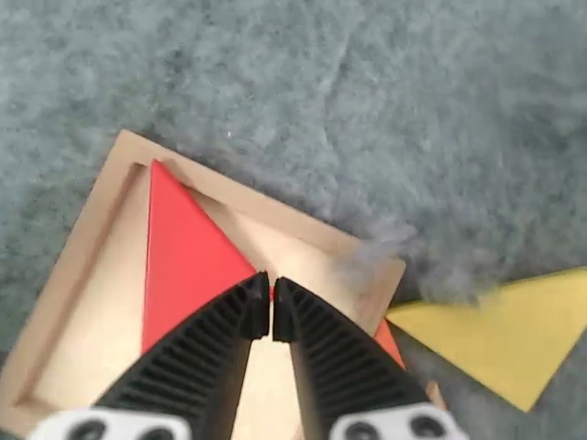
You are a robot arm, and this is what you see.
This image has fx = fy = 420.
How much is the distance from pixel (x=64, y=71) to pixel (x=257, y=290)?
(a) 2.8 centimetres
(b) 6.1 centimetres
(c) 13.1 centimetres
c
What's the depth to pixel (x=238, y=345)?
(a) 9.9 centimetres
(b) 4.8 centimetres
a
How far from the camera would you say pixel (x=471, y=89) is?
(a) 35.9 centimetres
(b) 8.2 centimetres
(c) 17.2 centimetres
c
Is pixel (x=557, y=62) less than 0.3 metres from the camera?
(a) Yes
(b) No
a
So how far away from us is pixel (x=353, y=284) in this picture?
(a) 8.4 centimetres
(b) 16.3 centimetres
b
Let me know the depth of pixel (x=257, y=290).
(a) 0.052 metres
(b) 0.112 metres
b
